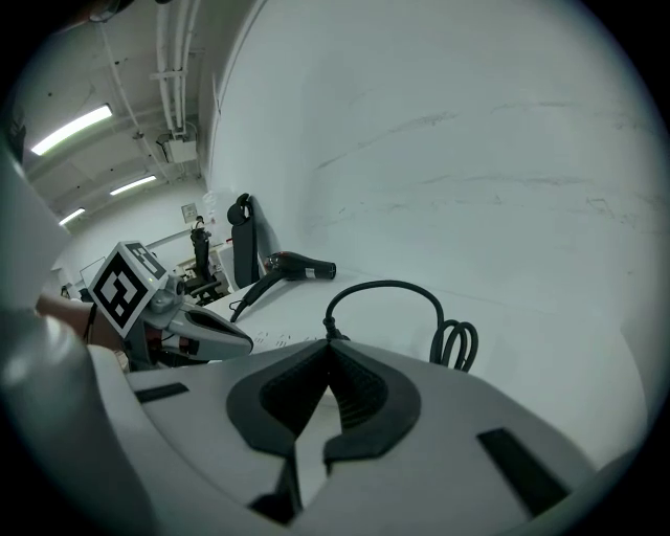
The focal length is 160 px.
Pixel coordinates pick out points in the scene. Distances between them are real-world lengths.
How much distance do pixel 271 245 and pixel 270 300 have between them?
1.974 ft

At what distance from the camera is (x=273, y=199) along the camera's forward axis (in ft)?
2.244

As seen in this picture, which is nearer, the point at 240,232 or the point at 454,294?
the point at 454,294

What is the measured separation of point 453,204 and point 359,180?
0.670ft

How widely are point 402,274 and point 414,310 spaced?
104 millimetres

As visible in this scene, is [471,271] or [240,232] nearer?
[471,271]

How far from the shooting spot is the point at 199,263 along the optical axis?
1.783 m

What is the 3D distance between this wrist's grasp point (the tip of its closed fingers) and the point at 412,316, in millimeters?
200

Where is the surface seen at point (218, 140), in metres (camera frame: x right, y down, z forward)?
(-1.280, -1.388, 1.269)

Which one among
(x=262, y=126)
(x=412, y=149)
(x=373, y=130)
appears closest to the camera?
(x=412, y=149)

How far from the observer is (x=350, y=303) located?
0.320m

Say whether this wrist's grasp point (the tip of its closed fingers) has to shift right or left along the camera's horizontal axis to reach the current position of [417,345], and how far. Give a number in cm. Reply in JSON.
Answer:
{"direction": "right", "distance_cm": 12.3}

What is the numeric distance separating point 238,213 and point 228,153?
72.3 cm

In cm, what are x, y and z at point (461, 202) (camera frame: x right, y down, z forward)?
(20.8, -10.0, 20.5)

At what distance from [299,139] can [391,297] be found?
51.8cm

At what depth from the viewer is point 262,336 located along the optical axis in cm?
22.9

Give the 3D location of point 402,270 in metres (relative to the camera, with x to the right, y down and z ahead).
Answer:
(0.157, 0.014, 0.338)

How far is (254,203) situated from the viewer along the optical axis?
2.933 feet

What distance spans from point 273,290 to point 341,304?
0.225 meters

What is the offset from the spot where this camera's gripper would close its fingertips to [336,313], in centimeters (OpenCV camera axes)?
(1.5, 4.1, 18.9)

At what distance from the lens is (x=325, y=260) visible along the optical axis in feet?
1.804

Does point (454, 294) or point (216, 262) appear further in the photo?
point (216, 262)

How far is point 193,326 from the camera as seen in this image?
0.141m

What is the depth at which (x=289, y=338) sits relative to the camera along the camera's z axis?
0.722 ft

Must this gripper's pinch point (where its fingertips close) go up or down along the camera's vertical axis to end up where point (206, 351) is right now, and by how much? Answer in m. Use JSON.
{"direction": "down", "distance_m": 0.043}

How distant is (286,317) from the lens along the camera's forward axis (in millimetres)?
310

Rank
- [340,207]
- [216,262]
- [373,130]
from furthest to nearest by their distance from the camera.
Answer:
[216,262] > [340,207] > [373,130]
